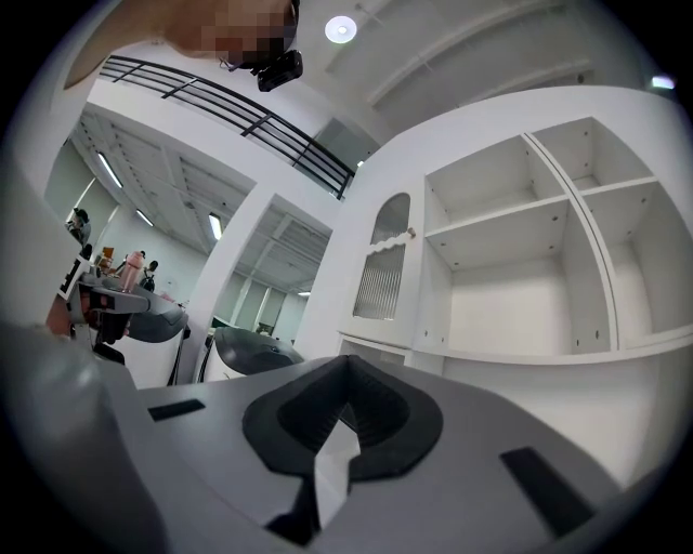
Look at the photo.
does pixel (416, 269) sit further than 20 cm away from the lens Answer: yes
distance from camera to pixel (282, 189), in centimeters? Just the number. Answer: 158.3
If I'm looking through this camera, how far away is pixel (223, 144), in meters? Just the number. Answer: 1.192
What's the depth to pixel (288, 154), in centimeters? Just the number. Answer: 188.4
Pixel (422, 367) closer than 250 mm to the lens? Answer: no
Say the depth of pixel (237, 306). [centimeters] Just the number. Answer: 582.5
